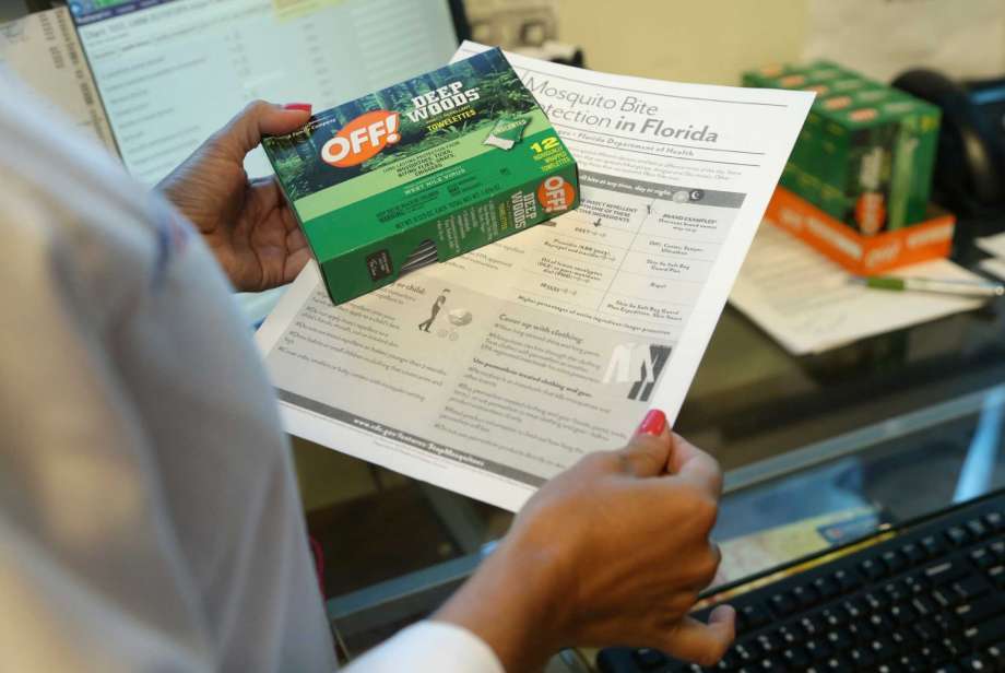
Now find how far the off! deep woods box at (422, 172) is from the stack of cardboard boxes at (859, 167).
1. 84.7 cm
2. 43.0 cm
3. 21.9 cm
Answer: 2.
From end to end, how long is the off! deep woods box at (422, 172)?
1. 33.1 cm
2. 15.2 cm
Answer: 2.
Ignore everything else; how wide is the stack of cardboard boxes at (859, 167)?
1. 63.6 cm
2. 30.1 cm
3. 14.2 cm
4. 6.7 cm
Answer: 3.
